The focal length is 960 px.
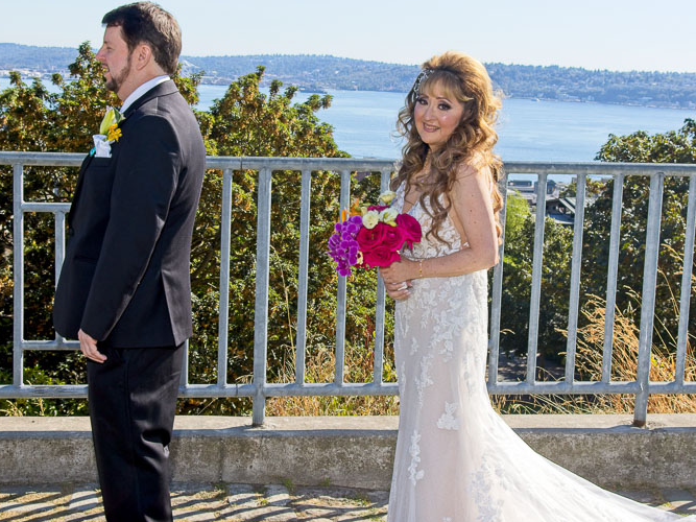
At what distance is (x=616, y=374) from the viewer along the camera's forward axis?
23.1 ft

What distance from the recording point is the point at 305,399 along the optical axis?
16.5ft

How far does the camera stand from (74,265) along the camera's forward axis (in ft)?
9.87

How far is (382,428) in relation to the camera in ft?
14.7

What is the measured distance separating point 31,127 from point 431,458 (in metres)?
20.3

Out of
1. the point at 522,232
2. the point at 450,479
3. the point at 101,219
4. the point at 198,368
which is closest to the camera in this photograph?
the point at 101,219

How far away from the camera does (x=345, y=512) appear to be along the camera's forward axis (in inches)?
164

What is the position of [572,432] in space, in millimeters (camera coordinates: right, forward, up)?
(1049, 4582, -803)

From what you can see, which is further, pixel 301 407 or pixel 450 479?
pixel 301 407

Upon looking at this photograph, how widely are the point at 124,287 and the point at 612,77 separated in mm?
63544

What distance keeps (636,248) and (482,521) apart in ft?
75.3

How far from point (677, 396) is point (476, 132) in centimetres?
300

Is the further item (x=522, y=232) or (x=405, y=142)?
(x=522, y=232)

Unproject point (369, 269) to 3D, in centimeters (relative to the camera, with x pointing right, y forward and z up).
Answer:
(8, 369, -3)

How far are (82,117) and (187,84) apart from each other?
2.66 meters

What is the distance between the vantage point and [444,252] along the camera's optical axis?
339 cm

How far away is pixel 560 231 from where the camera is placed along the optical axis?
96.0 feet

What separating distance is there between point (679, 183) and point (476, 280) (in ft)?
93.1

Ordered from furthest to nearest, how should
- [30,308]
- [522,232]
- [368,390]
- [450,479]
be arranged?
[522,232], [30,308], [368,390], [450,479]

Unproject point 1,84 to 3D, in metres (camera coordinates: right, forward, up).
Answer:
(-9.03, 24.68, 4.61)

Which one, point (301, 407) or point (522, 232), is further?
point (522, 232)

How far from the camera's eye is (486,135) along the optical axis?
3302 mm

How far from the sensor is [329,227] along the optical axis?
21083 millimetres
